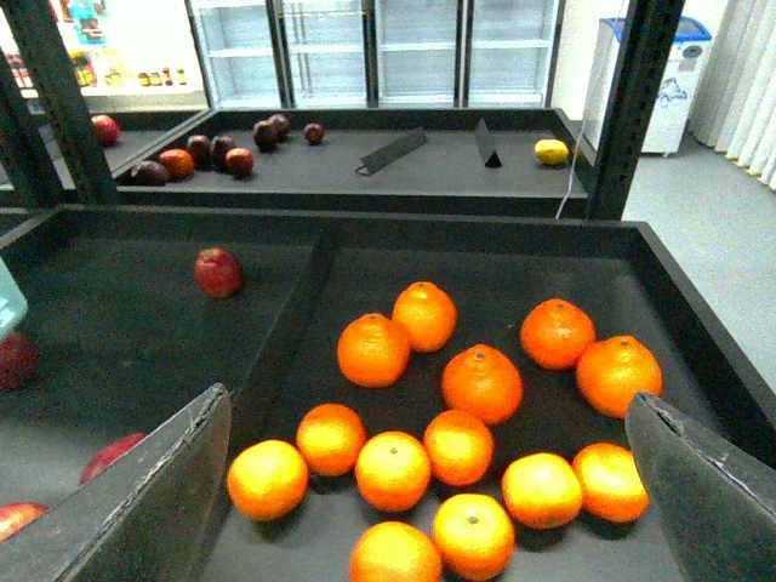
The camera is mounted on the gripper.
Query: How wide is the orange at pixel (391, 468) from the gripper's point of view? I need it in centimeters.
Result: About 7.7 centimeters
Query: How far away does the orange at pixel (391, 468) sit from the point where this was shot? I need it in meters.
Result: About 0.476 meters
